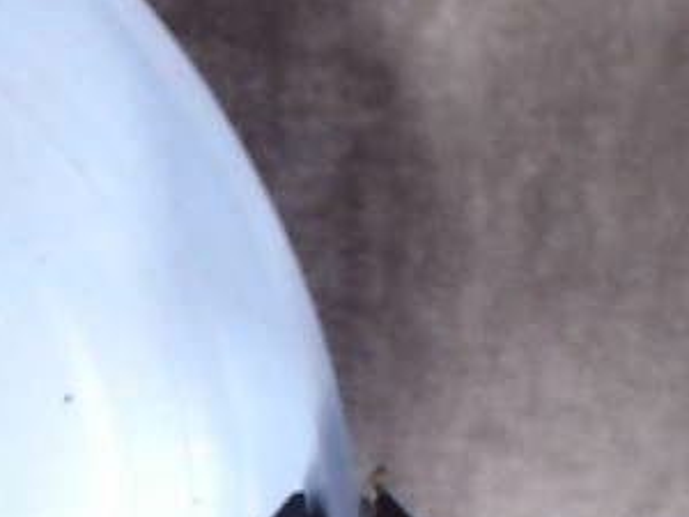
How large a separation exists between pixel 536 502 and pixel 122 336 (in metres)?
0.060

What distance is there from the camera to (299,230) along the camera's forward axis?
0.436 feet

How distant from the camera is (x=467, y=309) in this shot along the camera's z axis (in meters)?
0.130

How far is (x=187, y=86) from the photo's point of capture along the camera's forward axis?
12.7 cm

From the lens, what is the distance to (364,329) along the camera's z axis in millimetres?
134

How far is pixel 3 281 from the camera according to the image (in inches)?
5.58

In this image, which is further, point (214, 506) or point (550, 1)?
point (214, 506)

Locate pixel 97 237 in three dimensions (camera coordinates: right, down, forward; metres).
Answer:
(-0.033, -0.003, 0.138)

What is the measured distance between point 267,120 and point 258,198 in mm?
11

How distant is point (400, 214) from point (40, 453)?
0.208ft

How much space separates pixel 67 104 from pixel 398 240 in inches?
1.79

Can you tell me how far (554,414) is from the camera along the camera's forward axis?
0.430 ft

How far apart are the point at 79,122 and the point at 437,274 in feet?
0.163

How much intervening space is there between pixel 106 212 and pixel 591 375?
0.217 ft

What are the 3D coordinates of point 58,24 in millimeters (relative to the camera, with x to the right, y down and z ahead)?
(-35, -29, 129)

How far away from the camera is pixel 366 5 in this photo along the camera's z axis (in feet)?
0.411

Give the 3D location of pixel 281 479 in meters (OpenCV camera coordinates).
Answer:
(-0.009, 0.030, 0.138)

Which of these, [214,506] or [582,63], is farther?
[214,506]

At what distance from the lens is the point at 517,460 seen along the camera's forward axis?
0.437 ft

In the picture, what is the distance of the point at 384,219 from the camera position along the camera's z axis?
130 millimetres
